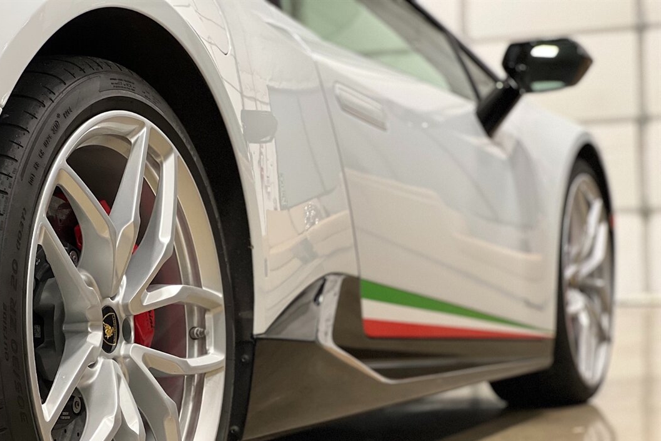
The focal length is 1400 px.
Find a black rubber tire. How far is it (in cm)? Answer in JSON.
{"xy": [563, 365], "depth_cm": 346.4}
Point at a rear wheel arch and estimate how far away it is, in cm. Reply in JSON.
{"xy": [200, 126], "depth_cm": 198.0}
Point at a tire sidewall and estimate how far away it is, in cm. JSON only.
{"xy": [13, 321], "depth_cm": 159.0}
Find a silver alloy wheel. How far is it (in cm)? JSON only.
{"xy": [99, 331], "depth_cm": 172.5}
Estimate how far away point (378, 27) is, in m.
2.868
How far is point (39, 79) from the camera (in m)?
1.685
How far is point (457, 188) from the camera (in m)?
2.727
